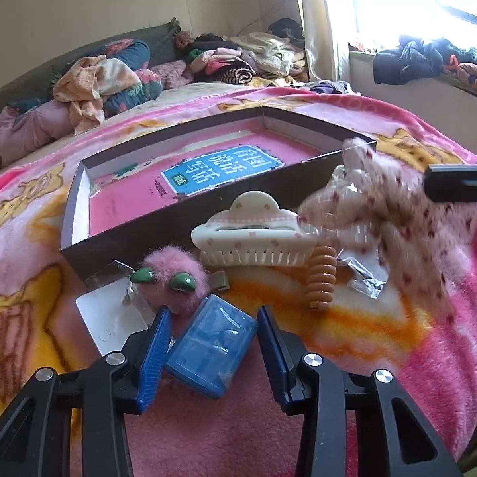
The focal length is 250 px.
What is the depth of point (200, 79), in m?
1.405
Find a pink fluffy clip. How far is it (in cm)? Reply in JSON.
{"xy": [169, 277], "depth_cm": 12.3}
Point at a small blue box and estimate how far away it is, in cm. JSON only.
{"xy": [207, 353], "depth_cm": 9.6}
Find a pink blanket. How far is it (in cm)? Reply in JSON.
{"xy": [201, 464], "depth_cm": 7.9}
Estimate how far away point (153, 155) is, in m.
0.329
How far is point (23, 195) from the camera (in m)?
0.381
